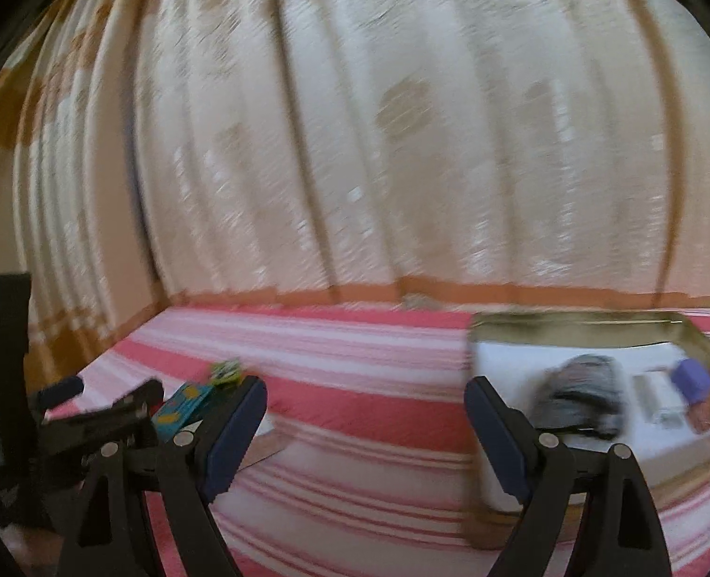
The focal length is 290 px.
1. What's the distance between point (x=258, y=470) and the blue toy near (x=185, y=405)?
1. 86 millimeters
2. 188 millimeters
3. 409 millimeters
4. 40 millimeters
1.
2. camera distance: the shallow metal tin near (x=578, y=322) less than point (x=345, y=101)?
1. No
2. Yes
2.
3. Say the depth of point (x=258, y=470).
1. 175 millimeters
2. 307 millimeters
1.
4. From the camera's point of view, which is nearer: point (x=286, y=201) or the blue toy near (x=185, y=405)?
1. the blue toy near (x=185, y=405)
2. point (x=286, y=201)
1.
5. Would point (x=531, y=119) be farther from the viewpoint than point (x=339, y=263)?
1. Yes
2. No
2.
